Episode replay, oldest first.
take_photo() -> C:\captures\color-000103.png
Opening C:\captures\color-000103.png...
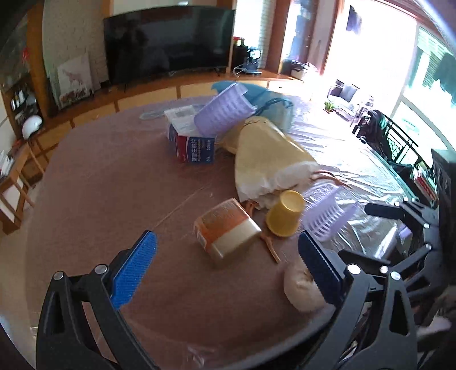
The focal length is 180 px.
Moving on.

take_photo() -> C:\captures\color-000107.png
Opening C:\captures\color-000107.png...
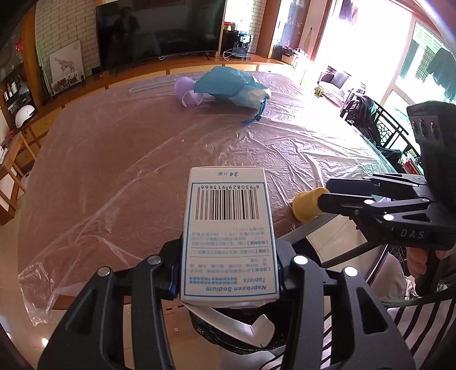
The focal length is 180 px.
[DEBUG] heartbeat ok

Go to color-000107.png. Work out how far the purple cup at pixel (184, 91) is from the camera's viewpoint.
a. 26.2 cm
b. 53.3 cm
a
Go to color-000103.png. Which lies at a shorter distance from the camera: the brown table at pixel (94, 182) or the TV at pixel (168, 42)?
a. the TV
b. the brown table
b
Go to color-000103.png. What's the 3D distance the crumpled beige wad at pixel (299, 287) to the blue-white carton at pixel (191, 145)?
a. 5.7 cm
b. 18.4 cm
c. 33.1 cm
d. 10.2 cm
b
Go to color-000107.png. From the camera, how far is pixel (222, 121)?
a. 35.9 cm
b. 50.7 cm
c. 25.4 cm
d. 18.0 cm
c
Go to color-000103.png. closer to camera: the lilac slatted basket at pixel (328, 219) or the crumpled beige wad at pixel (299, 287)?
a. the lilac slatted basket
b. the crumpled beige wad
b
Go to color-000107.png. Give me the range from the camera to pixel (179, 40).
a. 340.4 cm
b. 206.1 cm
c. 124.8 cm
c
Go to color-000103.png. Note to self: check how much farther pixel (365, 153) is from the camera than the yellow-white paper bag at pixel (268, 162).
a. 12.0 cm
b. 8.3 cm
a
